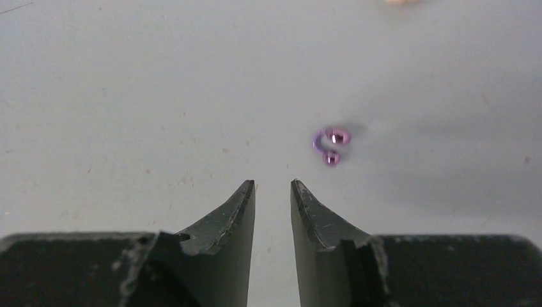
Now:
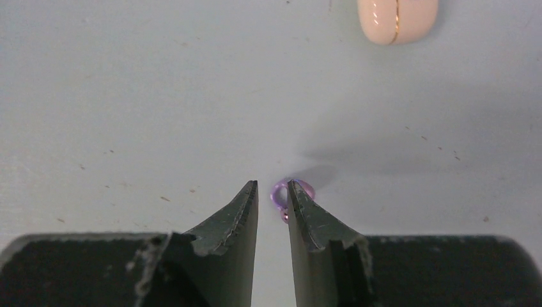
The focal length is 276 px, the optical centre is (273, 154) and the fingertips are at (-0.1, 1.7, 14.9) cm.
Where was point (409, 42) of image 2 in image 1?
[420, 2]
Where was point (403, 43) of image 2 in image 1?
[415, 3]
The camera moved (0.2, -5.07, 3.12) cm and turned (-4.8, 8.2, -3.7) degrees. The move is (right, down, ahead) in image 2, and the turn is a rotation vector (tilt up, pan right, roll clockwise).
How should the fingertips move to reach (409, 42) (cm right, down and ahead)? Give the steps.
Same point in image 1: (420, 2)
Lens distortion: small
Without the rotation = (420, 2) rotated by (4.8, -8.2, 3.7) degrees = (388, -10)
Parallax in y = -10 - 42 = -52 px
Pixels from centre = -10 - 154 = -164 px
Depth = (focal length * move down - pixels from centre * move ahead) / parallax = (276 * (-5.07) - (-164) * 3.12) / (-52) = (-1399.32 - (-511.68)) / (-52) = -887.64 / (-52) = 17.1 cm
Right of the camera = (x - centre x) * depth / focal length = (409 - 273) * 17.1 / 276 = 8.4 cm
Down from the camera = (y - centre y) * depth / focal length = (42 - 154) * 17.1 / 276 = -6.9 cm
From the fingertips = (right, down, depth) - fingertips = (8.4, -6.9, 17.1) - (-0.1, 1.7, 14.9) = (8.5, -8.6, 2.2) cm
Is that point where the fingertips would close? no
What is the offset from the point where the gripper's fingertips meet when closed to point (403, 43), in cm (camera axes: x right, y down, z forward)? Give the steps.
Same point in image 1: (415, 3)
Lens distortion: small
Without the rotation = (415, 3) rotated by (4.8, -8.2, 3.7) degrees = (383, -9)
Parallax in y = -9 - 43 = -52 px
Pixels from centre = -9 - 154 = -163 px
Depth = (focal length * move down - pixels from centre * move ahead) / parallax = (276 * (-5.07) - (-163) * 3.12) / (-52) = (-1399.32 - (-508.56)) / (-52) = -890.76 / (-52) = 17.1 cm
Right of the camera = (x - centre x) * depth / focal length = (403 - 273) * 17.1 / 276 = 8.1 cm
Down from the camera = (y - centre y) * depth / focal length = (43 - 154) * 17.1 / 276 = -6.9 cm
From the fingertips = (right, down, depth) - fingertips = (8.1, -6.9, 17.1) - (-0.1, 1.7, 14.9) = (8.2, -8.6, 2.2) cm
Is that point where the fingertips would close? no
